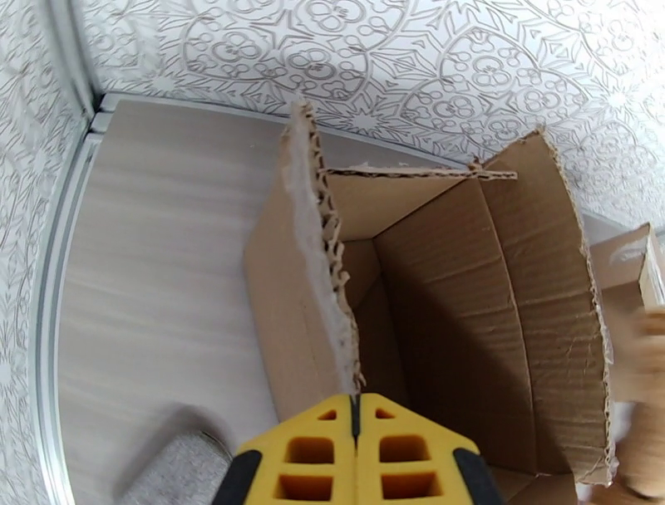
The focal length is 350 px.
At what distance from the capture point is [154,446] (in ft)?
0.755

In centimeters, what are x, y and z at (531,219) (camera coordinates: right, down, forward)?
(12.1, -1.5, 21.3)

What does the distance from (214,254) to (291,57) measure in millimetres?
200

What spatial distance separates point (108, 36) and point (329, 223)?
13.13 inches

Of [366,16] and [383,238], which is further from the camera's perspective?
[383,238]

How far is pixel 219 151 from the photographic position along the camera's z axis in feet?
1.082

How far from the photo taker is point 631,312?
0.303 metres

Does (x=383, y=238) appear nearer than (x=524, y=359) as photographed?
No

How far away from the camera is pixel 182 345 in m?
0.270

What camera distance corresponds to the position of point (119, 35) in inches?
9.19

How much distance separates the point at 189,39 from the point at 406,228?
0.275 metres

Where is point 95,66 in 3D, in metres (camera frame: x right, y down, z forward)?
(-0.285, -0.194, 0.261)

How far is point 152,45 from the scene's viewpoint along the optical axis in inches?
10.17

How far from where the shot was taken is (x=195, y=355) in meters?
0.272

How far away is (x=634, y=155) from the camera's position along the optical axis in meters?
0.389

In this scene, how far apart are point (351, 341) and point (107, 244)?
28.6cm
